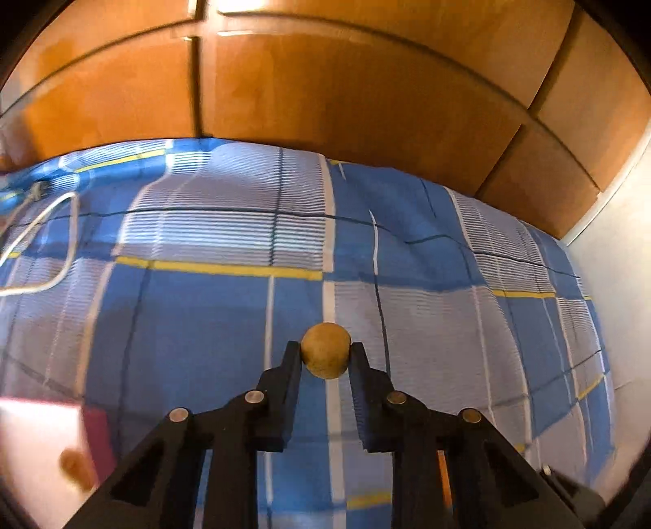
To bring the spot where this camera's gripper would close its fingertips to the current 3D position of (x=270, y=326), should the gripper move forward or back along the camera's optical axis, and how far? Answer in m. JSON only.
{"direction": "forward", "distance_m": 0.025}

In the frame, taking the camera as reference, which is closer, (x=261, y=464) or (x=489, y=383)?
(x=261, y=464)

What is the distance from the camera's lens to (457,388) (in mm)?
156

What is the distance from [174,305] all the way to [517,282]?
1.119 feet

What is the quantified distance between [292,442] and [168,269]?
14.2cm

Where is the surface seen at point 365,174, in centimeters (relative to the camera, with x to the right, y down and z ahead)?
(4.4, -11.2, 23.9)

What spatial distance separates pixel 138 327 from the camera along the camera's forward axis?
0.131m

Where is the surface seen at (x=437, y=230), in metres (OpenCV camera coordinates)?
(0.106, -0.049, 0.214)

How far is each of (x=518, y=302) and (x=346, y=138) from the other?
0.872 ft

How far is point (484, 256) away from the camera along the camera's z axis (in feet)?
0.756

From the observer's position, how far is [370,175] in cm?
23.8

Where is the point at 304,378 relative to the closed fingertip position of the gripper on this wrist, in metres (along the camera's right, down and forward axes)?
(-0.012, 0.023, 0.013)

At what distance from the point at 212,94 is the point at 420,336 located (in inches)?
11.50

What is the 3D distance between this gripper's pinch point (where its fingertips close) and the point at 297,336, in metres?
0.030

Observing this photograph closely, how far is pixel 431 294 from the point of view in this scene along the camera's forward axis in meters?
0.193

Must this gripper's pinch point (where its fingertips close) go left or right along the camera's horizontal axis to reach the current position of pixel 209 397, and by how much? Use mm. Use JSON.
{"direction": "left", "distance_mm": 67}

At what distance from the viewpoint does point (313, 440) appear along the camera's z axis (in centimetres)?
12.5

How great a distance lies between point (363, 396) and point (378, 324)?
0.096m

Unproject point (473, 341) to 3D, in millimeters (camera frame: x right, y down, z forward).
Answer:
(124, 48, 176)

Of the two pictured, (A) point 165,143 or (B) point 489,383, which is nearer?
(B) point 489,383

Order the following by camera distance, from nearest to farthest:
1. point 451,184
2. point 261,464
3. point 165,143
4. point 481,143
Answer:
point 261,464, point 165,143, point 481,143, point 451,184

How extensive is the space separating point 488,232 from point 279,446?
0.301 m

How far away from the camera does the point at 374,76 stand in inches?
7.05

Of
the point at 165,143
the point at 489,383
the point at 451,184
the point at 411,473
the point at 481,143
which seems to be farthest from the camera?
the point at 451,184

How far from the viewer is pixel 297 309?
16.5 cm

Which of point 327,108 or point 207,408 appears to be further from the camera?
point 327,108

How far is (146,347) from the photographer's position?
127 mm
